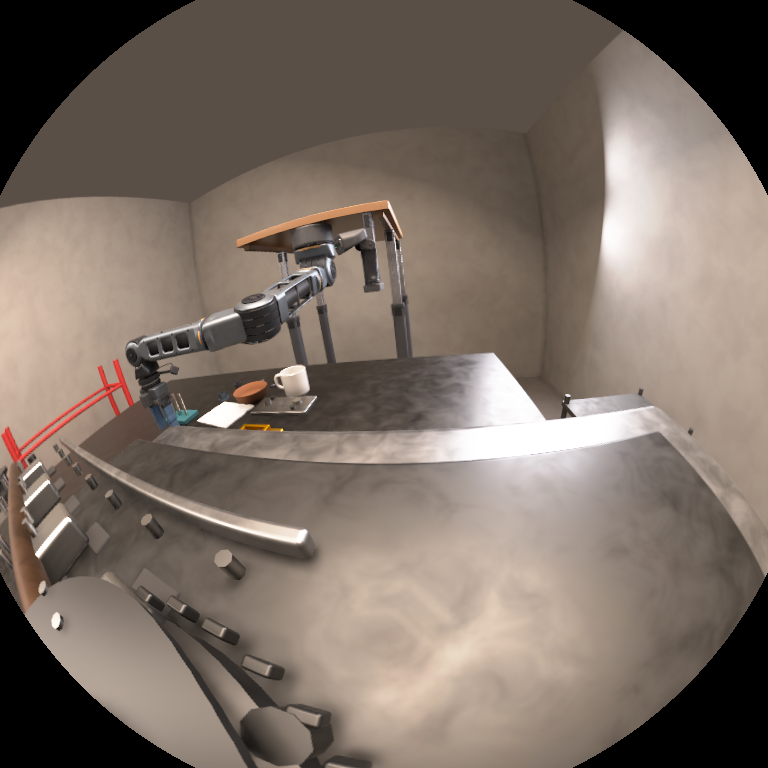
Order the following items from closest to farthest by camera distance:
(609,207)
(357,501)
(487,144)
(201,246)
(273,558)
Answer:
(273,558), (357,501), (609,207), (487,144), (201,246)

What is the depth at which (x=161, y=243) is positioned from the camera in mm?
1767

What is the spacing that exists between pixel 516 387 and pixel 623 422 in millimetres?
390

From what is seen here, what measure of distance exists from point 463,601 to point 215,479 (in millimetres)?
331

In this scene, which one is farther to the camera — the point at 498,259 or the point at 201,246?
the point at 201,246

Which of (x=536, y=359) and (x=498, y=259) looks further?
(x=536, y=359)

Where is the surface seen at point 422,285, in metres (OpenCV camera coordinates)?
(0.358, -0.915, 2.260)

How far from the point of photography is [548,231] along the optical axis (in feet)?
5.759

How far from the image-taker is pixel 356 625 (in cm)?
12.9

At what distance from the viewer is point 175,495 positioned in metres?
0.217

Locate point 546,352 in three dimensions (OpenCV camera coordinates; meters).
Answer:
(1.670, -0.324, 2.276)

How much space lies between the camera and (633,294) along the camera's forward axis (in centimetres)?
92.3

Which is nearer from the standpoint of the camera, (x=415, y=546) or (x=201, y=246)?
(x=415, y=546)

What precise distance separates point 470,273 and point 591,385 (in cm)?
143.8

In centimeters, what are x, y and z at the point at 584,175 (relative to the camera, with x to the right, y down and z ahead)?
(139.6, -145.2, 97.0)

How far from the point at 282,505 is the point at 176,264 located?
10.717 feet

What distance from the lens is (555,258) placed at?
177.0cm

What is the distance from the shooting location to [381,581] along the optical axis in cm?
16.4

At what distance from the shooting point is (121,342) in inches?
57.85

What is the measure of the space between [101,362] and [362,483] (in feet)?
8.621

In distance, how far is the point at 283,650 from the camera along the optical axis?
0.342ft

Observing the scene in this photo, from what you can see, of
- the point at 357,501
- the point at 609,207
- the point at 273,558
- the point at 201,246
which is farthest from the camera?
the point at 201,246

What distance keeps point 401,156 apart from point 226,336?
7.937 ft
